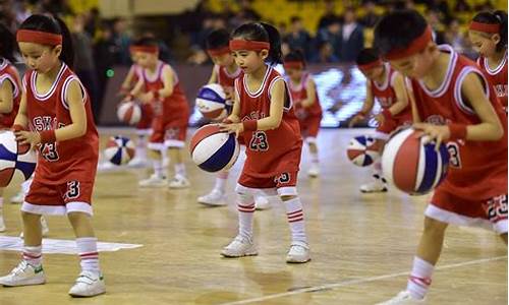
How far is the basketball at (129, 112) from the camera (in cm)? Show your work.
Edge pixels: (117, 112), (141, 112)
Actual size ≈ 29.1 cm
Size in pixels = 141 − 117 = 24 px
Focal length ≈ 1080 px
Distance from the camera = focal length × actual size ÷ size in pixels = 1080 × 29.1 ÷ 24 = 1309.5 cm
